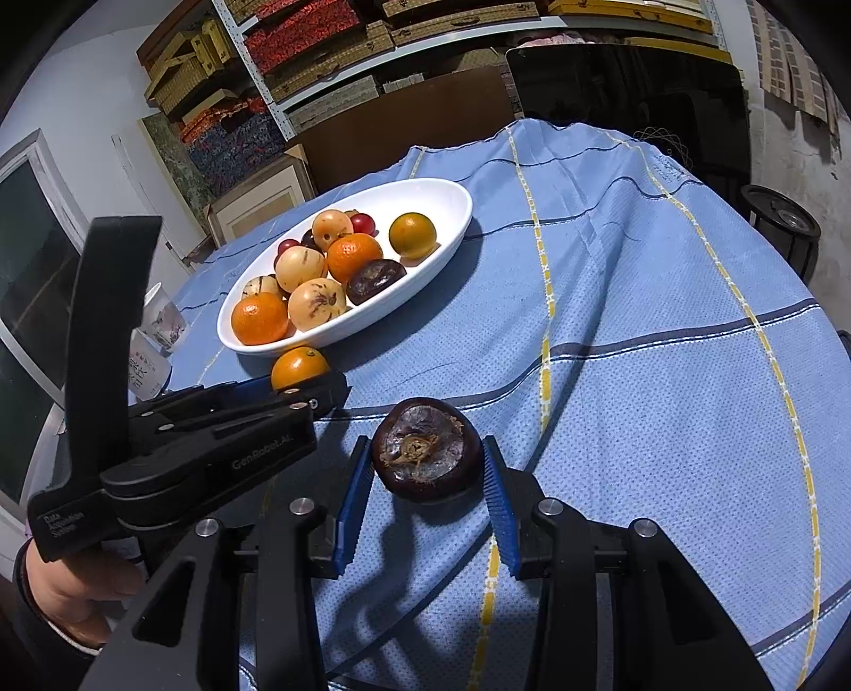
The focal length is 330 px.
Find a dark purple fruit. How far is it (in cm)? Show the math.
Location: (426, 449)
Edges: (371, 449), (481, 449)
Apparent span = 481 − 371 = 110 px
Actual span ≈ 3.8 cm
Distance from the camera = focal length × actual span / apparent span = 330 × 3.8 / 110 = 11.4 cm
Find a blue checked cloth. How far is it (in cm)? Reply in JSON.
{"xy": [692, 363], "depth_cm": 12.5}
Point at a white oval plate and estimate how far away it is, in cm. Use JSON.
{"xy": [441, 200], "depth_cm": 28.7}
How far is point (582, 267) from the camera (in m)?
0.17
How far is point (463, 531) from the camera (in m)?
0.11
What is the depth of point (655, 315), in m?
0.15
